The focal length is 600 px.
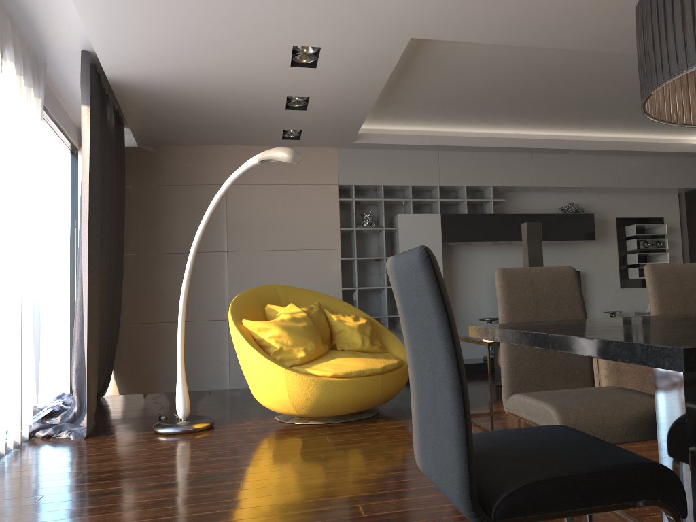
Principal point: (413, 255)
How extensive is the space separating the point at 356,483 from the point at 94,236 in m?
2.86

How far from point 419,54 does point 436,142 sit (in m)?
2.04

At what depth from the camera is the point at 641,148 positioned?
716 centimetres

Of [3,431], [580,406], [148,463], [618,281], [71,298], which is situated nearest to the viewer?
[580,406]

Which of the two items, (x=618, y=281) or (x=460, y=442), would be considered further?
(x=618, y=281)

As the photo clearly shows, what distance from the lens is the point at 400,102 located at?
5635 millimetres

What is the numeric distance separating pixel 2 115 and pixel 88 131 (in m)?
0.59

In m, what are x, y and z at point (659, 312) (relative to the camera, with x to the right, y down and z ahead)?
(1.05, 0.25, 2.55)

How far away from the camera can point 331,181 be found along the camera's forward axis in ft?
21.1

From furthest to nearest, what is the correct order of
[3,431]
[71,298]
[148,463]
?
[71,298] → [3,431] → [148,463]

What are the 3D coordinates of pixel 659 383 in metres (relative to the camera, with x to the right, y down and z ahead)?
(0.65, 0.34, 1.58)

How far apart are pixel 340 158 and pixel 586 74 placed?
2.71 meters

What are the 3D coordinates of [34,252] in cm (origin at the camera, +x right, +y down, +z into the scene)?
(-269, -2, 424)

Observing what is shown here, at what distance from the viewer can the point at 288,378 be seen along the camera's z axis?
3.87 metres

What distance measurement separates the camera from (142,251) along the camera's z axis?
6.04 meters

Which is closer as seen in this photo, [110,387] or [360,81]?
[360,81]

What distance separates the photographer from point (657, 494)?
127 cm

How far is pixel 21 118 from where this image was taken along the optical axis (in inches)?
152

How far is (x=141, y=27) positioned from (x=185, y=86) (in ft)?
3.24

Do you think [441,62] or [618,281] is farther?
[618,281]

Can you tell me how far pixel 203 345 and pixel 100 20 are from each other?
3459 millimetres

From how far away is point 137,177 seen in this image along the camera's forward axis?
240 inches

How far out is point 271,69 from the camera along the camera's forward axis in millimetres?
4232
